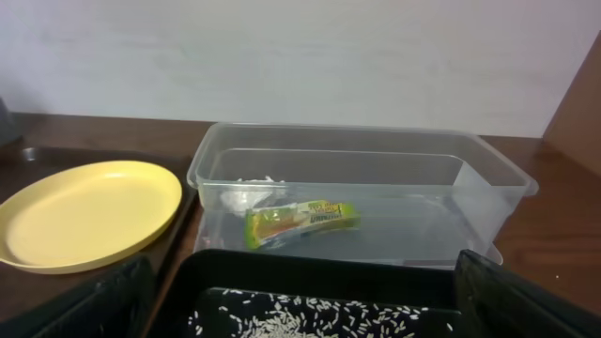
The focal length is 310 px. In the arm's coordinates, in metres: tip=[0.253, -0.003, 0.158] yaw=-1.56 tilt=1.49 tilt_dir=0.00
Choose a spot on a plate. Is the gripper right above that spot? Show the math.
Plate: at (90, 214)
Going straight down, the gripper lands: below the picture
Gap right in the picture ≈ -0.235 m
Gap up in the picture ≈ 0.213 m
Picture right, in the arm's axes = (cos(yaw), sin(yaw)) = (cos(-1.56), sin(-1.56)) = (0.011, -1.000)
Picture up, in the arm's axes = (-sin(yaw), cos(yaw)) = (1.000, 0.011)
Move = gap right × picture right + gap up × picture up = -0.235 × (0.011, -1.000) + 0.213 × (1.000, 0.011) = (0.210, 0.237) m
New position = tip + move = (0.253, -0.003) + (0.210, 0.237) = (0.463, 0.234) m
Distance to move = √(0.210² + 0.237²) = 0.317 m
Lined up (within 0.02 m)? 0.317 ≥ 0.02, so no
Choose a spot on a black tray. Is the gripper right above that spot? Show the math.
Black tray: at (216, 270)
Going straight down, the gripper lands: below the picture
Gap right in the picture ≈ -0.067 m
Gap up in the picture ≈ 0.125 m
Picture right, in the arm's axes = (cos(yaw), sin(yaw)) = (cos(-1.56), sin(-1.56)) = (0.011, -1.000)
Picture up, in the arm's axes = (-sin(yaw), cos(yaw)) = (1.000, 0.011)
Move = gap right × picture right + gap up × picture up = -0.067 × (0.011, -1.000) + 0.125 × (1.000, 0.011) = (0.124, 0.068) m
New position = tip + move = (0.253, -0.003) + (0.124, 0.068) = (0.377, 0.065) m
Distance to move = √(0.124² + 0.068²) = 0.141 m
Lined up (within 0.02 m)? 0.141 ≥ 0.02, so no
